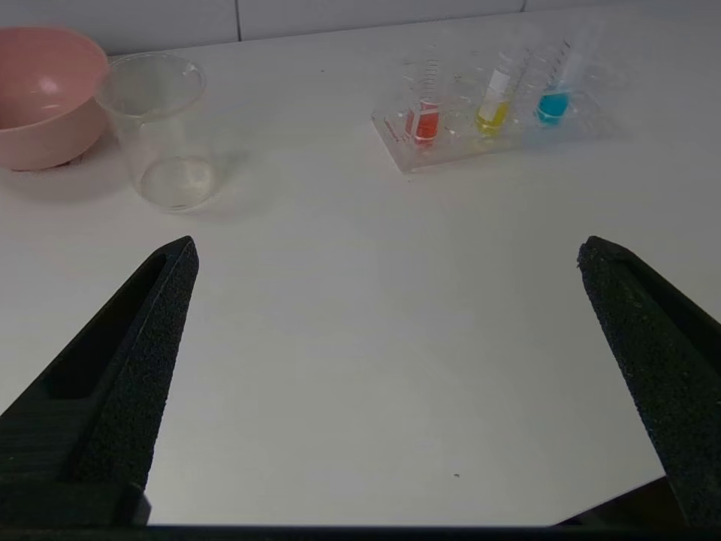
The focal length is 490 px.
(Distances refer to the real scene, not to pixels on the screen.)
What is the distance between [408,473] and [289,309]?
0.15 metres

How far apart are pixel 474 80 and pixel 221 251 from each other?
35.8cm

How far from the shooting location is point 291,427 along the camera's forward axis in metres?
0.32

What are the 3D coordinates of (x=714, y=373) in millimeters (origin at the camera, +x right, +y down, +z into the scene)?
(57, 16, 78)

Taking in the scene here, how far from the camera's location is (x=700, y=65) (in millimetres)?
630

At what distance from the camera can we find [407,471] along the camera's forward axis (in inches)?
12.39

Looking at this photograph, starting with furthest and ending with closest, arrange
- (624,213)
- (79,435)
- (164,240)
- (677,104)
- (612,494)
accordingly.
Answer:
(677,104) > (624,213) > (164,240) > (612,494) > (79,435)

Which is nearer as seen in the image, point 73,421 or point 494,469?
point 73,421

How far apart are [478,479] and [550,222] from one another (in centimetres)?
24.6

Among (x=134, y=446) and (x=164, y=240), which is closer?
(x=134, y=446)

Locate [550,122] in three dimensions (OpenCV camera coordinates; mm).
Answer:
(202, -158, 517)

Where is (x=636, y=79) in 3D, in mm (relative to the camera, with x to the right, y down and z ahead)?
(339, -235, 597)

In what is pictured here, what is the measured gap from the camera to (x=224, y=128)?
0.48m

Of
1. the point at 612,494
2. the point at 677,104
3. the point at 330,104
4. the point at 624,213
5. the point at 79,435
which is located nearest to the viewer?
the point at 79,435

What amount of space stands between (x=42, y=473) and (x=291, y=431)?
0.27m

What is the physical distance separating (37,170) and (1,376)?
0.659 ft

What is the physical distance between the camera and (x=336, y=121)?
50.0 centimetres

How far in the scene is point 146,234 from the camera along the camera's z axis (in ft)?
1.31

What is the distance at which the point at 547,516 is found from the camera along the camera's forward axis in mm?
305

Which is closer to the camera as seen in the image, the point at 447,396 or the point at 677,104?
the point at 447,396

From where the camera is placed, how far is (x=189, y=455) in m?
0.31

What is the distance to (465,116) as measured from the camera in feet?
1.69

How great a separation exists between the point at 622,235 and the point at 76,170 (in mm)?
506
